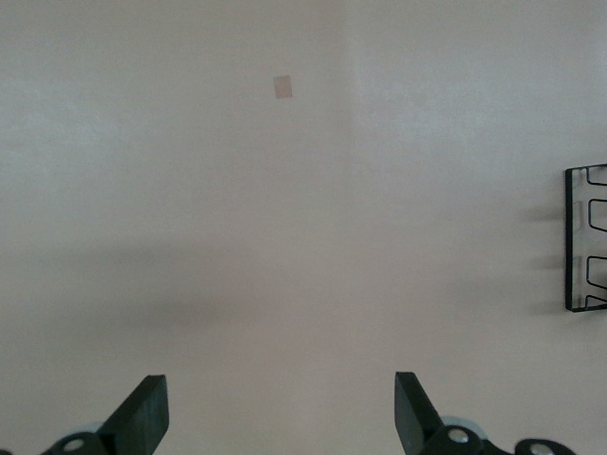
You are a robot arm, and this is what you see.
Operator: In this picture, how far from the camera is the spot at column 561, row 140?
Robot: Estimated at 56.7 cm.
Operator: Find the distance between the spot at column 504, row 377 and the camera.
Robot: Looks like 61.9 cm.
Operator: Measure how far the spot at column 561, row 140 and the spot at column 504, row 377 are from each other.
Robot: Approximately 38.2 cm.
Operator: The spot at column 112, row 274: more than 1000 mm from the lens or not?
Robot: No
